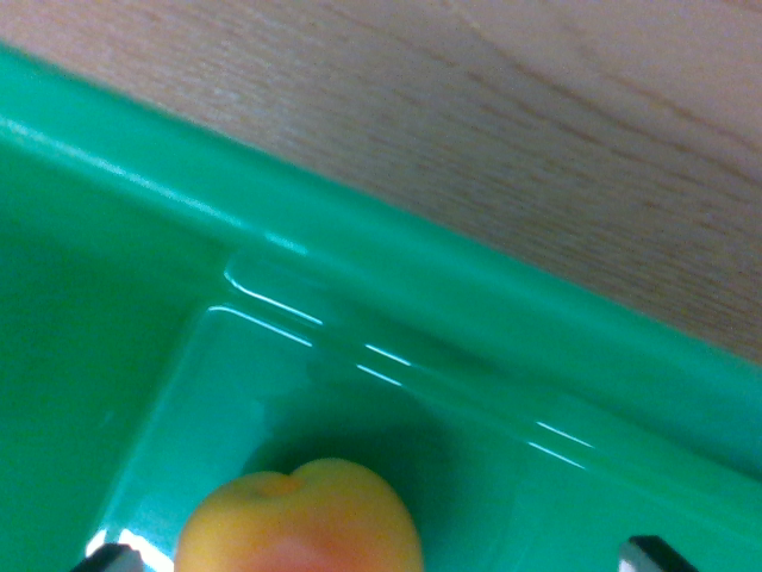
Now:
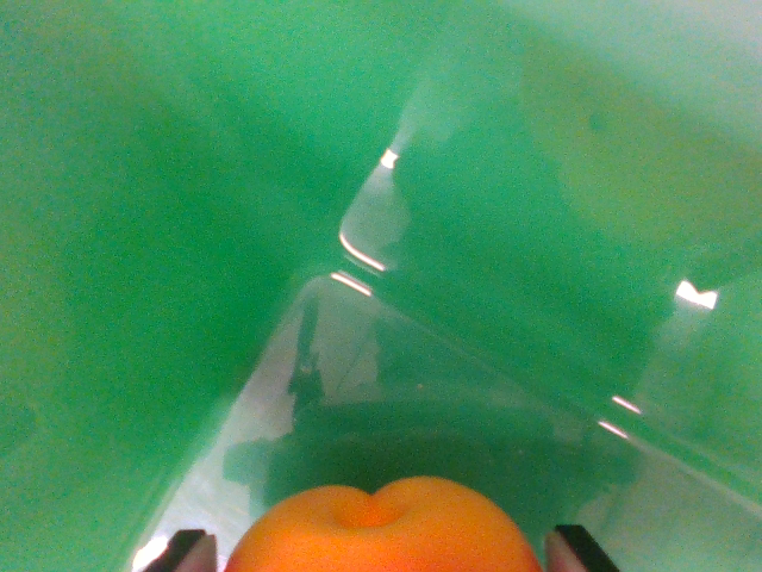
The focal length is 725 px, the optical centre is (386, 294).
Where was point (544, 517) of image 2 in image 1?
[401, 476]
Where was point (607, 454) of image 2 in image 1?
[443, 423]
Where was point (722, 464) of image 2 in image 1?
[528, 422]
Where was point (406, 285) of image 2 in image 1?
[281, 309]
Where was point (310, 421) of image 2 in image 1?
[216, 422]
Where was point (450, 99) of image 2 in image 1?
[301, 163]
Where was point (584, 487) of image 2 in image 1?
[428, 450]
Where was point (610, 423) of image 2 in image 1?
[443, 400]
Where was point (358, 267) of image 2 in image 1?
[242, 299]
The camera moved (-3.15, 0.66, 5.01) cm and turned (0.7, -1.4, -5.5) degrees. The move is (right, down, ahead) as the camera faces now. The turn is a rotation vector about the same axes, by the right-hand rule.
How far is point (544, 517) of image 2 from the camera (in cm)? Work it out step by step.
Match in image 1: (401, 476)
Lens distortion: small
With the camera's turn undone = (401, 476) rotated by (-0.7, 1.4, 5.5) degrees = (401, 487)
Shift in x = 401 - 544 = -143 px
Pixels from centre = 401 - 386 = 15 px
Depth = (focal length * move right - pixels from centre * move ahead) / shift = (725 * (-3.15) - 15 * 5.01) / (-143) = (-2283.75 - 75.15) / (-143) = -2358.9 / (-143) = 16.5 cm
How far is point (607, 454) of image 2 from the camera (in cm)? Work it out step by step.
Match in image 1: (443, 423)
Lens distortion: small
With the camera's turn undone = (443, 423) rotated by (-0.7, 1.4, 5.5) degrees = (448, 438)
Shift in x = 448 - 607 = -159 px
Pixels from centre = 448 - 386 = 62 px
Depth = (focal length * move right - pixels from centre * move ahead) / shift = (725 * (-3.15) - 62 * 5.01) / (-159) = (-2283.75 - 310.62) / (-159) = -2594.37 / (-159) = 16.3 cm
